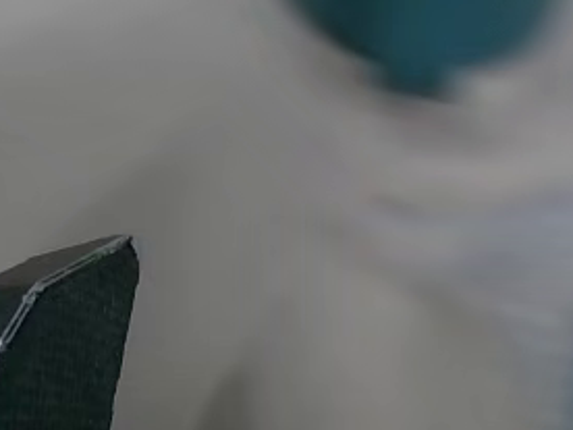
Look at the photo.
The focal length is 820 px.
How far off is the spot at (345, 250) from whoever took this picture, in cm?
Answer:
About 14.2cm.
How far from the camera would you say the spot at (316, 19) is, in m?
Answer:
About 0.185m.
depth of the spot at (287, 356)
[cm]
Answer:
About 12.7cm.
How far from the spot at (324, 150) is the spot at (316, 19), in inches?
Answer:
About 1.6in.
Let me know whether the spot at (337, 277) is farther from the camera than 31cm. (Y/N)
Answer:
N.
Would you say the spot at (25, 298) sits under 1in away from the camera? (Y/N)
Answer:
N.
